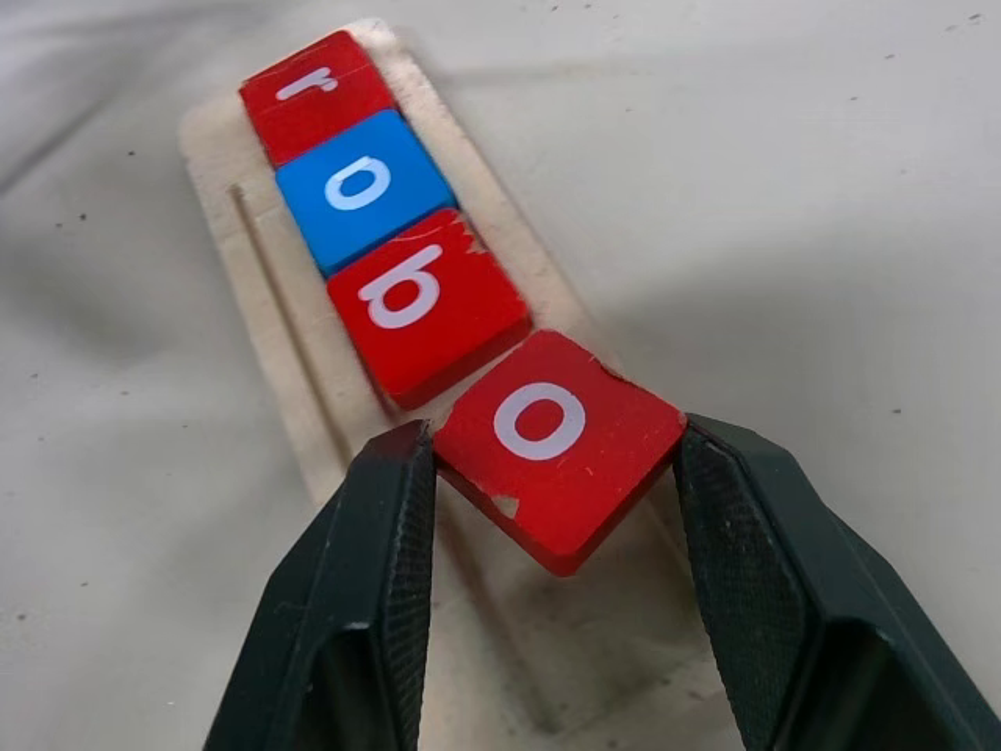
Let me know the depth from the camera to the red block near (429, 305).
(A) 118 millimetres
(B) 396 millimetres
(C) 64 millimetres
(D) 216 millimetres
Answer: A
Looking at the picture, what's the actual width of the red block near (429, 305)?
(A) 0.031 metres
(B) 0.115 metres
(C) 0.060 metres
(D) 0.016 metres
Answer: A
